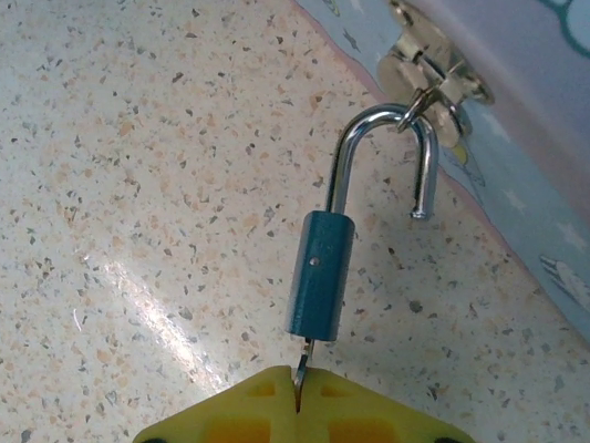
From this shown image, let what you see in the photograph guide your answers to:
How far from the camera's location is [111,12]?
149mm

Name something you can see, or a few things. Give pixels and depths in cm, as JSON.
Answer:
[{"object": "thin key", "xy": [303, 361], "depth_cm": 8.7}, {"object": "small blue padlock", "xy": [319, 276], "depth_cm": 8.1}]

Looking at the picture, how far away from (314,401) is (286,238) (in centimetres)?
6.4

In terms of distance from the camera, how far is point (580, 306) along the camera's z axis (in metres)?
0.099

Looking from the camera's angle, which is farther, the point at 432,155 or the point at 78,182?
the point at 78,182

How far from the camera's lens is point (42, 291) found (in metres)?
0.147

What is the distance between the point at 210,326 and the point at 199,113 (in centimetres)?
6.8

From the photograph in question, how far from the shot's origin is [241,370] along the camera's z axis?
5.21 inches

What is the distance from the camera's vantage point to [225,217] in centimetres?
13.7

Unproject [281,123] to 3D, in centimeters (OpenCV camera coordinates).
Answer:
(-0.4, -3.0, 13.5)

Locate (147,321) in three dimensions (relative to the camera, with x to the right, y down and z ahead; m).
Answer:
(-0.048, 0.032, 0.139)

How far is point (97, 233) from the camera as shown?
145 millimetres

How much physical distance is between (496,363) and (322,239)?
0.236 ft

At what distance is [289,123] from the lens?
135mm

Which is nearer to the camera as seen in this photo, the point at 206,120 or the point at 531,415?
the point at 531,415

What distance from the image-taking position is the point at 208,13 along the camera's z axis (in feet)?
0.467

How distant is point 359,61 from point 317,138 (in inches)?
1.02
